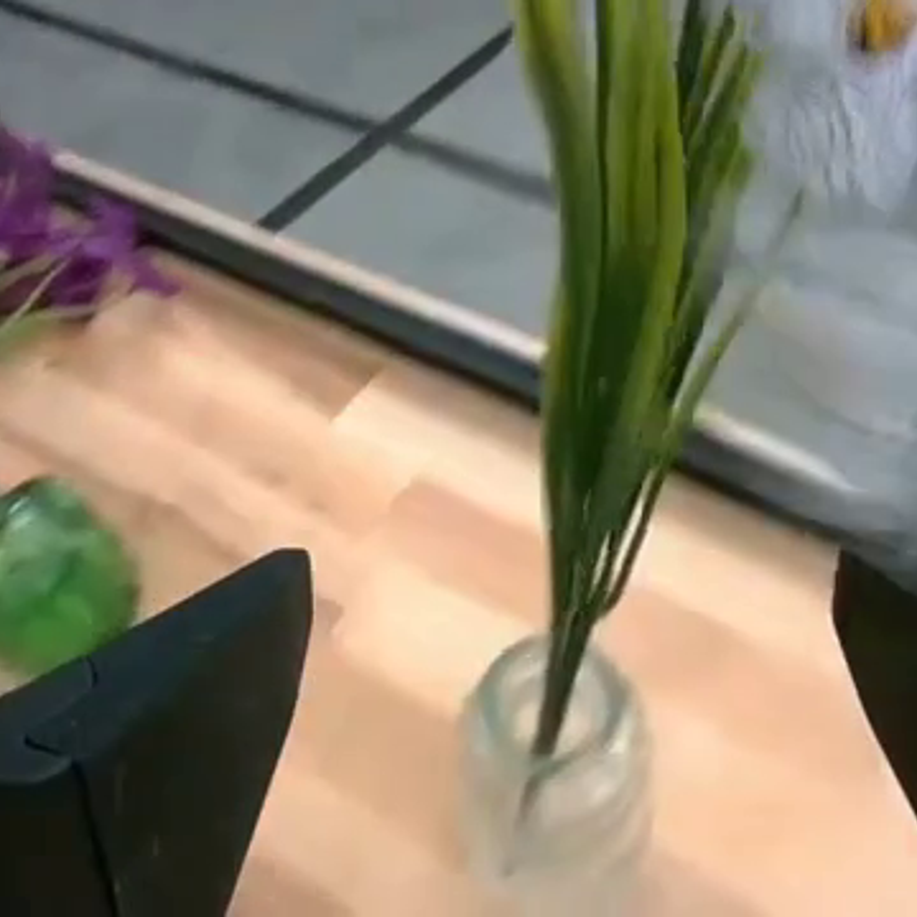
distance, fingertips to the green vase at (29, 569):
0.27 m
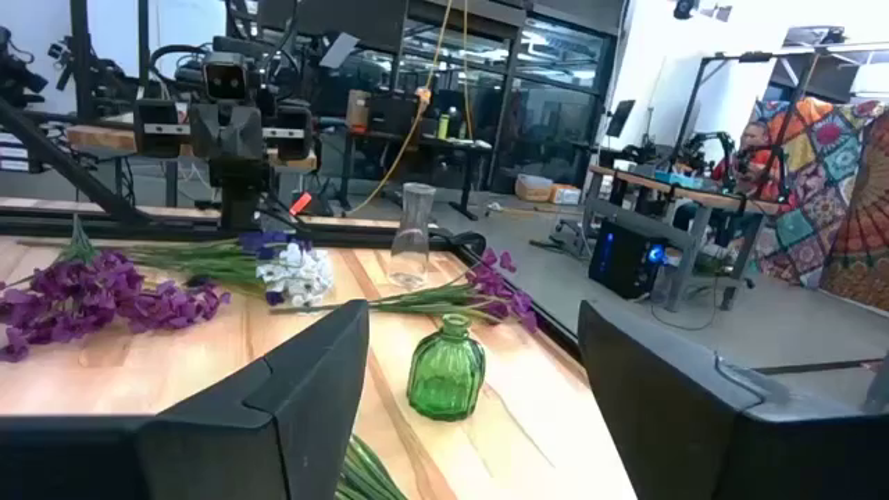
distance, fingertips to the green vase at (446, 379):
0.28 m
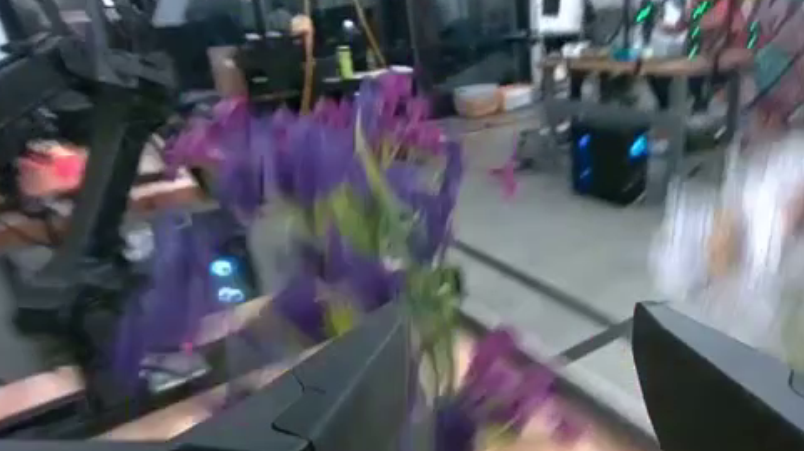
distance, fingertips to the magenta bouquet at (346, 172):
0.21 m
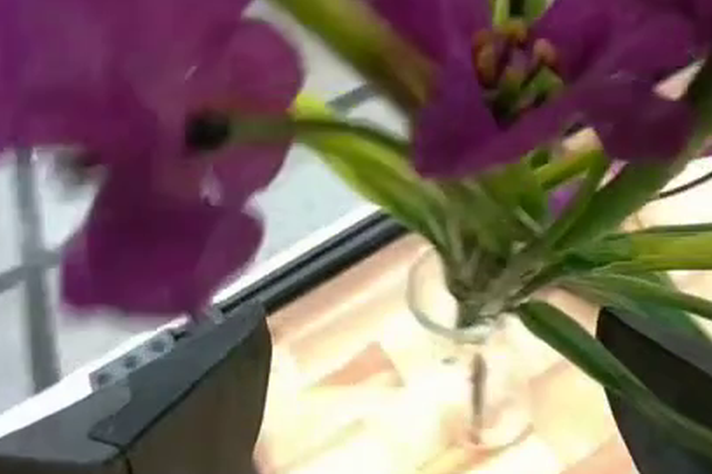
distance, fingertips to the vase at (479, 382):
0.25 m
